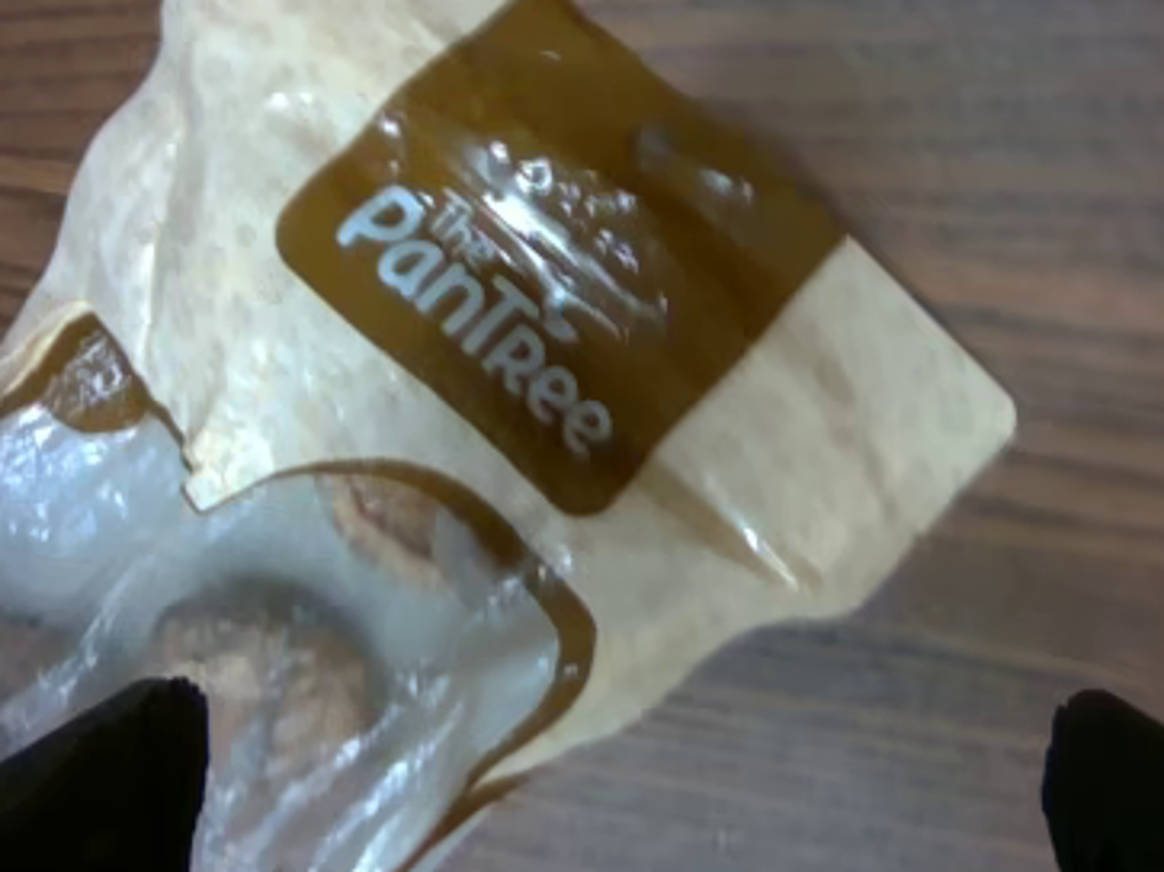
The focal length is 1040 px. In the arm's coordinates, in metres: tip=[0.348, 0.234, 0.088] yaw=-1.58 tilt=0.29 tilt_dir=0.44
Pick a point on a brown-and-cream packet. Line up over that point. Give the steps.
Brown-and-cream packet: pixel (466, 408)
Going straight down, the gripper lands at: (691, 505)
Gap right in the image ≈ -0.035 m
Gap up in the image ≈ 0.016 m
Image right, in the arm's axes = (cos(yaw), sin(yaw)) = (cos(-1.58), sin(-1.58)) = (-0.009, -1.000)
Image up, in the arm's axes = (-sin(yaw), cos(yaw)) = (1.000, -0.009)
Move = gap right × image right + gap up × image up = -0.035 × (-0.009, -1.000) + 0.016 × (1.000, -0.009) = (0.016, 0.035) m
Goal = tip + move = (0.348, 0.234) + (0.016, 0.035) = (0.364, 0.269) m
Length of the move = √(0.016² + 0.035²) = 0.038 m
Lined up already (within 0.02 m)? 0.038 ≥ 0.02, so no
